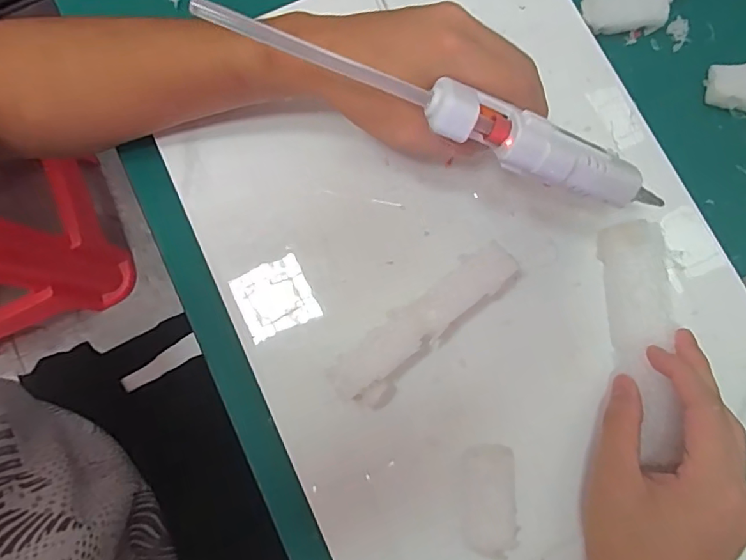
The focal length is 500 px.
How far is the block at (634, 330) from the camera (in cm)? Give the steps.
Edge pixels: (627, 222), (664, 472)
Real span ~ 14.9 cm
Span in pixels = sqrt((664 - 627)**2 + (472 - 222)**2) = 253 px
Depth = focal length * real span / span in pixels = 500 * 14.9 / 253 = 29.4 cm
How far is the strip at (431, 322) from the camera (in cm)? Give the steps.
Edge pixels: (342, 395), (501, 247)
Real span ~ 13.1 cm
Span in pixels = sqrt((501 - 342)**2 + (395 - 247)**2) = 217 px
Depth = focal length * real span / span in pixels = 500 * 13.1 / 217 = 30.2 cm
